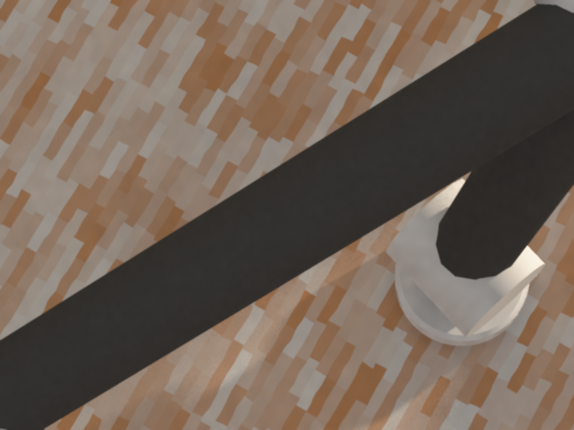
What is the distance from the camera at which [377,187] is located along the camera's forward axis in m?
0.921

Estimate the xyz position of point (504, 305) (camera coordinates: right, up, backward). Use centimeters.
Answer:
(16.1, -6.7, -123.7)

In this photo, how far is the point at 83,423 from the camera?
1316 millimetres

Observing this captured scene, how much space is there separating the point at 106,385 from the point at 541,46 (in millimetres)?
324

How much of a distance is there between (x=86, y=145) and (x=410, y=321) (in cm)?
30.2

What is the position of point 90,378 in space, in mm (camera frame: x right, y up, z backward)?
(-115, -96, -978)

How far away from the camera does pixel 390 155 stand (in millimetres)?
915

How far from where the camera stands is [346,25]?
1.371 metres

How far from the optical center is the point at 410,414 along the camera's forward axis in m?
1.300

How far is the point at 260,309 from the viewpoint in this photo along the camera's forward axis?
1325 mm

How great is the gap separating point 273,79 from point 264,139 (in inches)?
2.02

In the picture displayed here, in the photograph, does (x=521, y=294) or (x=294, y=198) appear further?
(x=521, y=294)

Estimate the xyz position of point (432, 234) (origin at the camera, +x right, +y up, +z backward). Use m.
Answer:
(0.104, -0.014, -1.190)

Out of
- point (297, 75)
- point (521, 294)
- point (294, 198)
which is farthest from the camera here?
point (297, 75)

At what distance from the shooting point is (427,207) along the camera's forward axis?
1193 mm

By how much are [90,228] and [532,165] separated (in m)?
0.451

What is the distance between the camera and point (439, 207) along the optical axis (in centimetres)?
119.2

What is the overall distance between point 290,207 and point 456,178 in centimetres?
9.4

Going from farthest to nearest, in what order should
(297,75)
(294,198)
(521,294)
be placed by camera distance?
(297,75), (521,294), (294,198)

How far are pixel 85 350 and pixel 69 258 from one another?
15.05 inches

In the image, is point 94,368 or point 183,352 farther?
point 183,352

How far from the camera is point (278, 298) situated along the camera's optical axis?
1326mm
